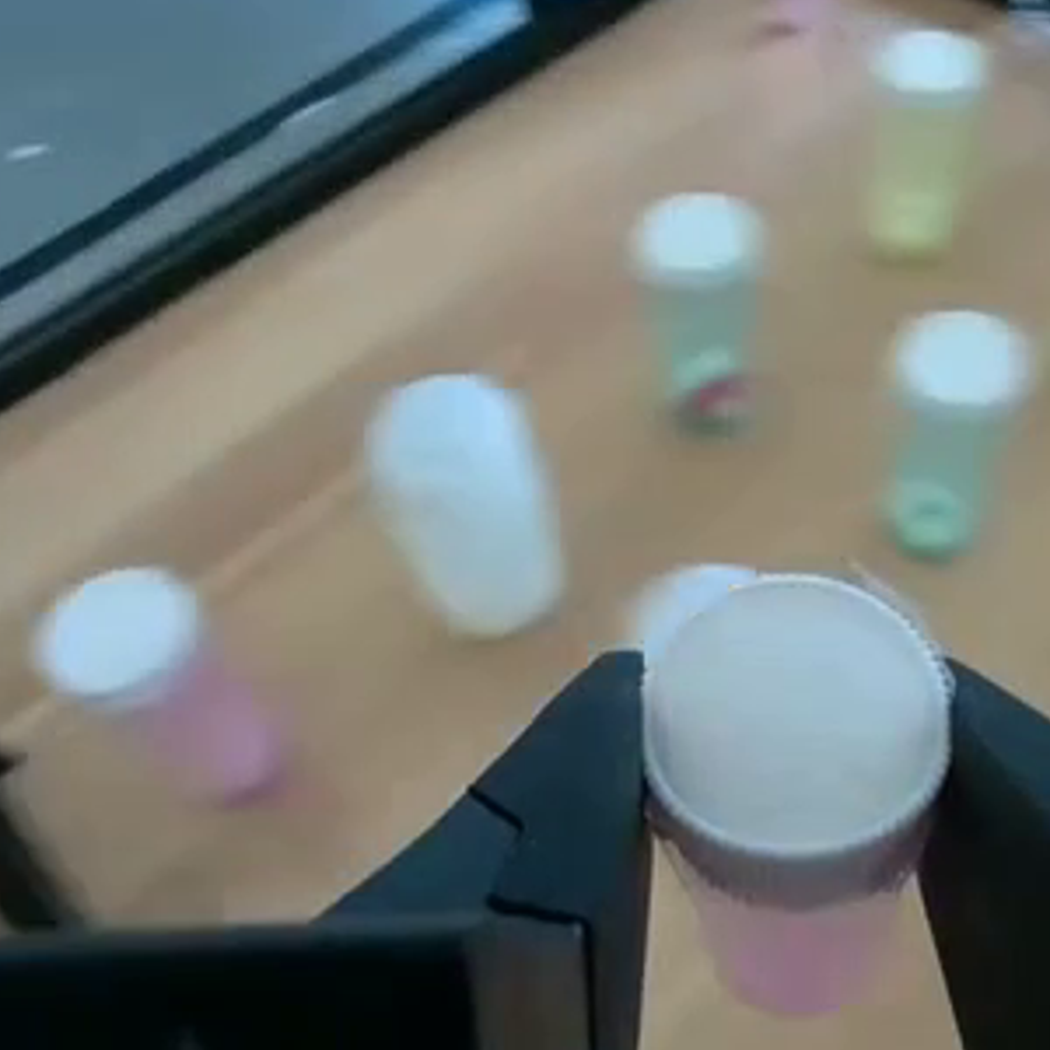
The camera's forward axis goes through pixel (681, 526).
Taking the camera as the origin, where is the pink bottle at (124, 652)? Express it as x, y, z in mm along x right, y down, z forward.
(-102, 23, 205)
